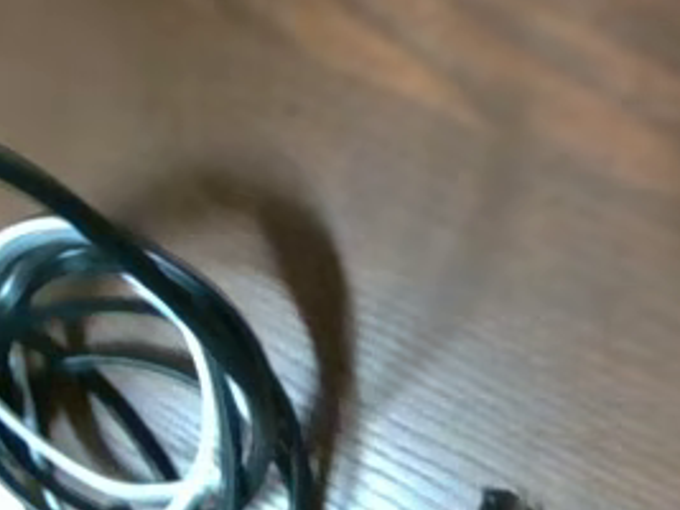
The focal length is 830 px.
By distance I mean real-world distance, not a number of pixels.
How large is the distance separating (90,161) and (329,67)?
0.085 metres

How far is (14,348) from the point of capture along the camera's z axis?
249 millimetres

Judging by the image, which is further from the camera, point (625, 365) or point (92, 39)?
point (92, 39)

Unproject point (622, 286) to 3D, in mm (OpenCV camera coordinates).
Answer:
(72, 8, 217)

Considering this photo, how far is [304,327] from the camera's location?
0.242 m

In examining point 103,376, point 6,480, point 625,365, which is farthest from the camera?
point 103,376

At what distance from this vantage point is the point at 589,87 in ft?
0.730

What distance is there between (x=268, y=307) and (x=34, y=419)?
0.087 meters

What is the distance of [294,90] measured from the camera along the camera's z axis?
24.7cm

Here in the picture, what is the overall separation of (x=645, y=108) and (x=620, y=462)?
0.299 ft

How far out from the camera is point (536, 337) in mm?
223

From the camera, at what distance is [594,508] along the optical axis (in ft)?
0.708

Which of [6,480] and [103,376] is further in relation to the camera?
[103,376]

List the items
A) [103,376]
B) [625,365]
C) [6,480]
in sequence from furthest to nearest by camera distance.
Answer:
[103,376], [6,480], [625,365]

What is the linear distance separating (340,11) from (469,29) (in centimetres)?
3.9

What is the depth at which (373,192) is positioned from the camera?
23.8 centimetres

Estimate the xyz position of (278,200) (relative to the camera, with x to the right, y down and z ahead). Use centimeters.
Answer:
(-1.8, -1.6, 24.6)

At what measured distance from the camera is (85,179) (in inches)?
10.52

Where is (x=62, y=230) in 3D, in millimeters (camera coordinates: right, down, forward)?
(-77, -7, 225)

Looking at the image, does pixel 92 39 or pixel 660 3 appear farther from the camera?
pixel 92 39

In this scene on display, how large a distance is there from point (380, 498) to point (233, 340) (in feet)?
0.201

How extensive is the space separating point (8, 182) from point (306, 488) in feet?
0.459

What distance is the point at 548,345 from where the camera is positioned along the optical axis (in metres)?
0.222
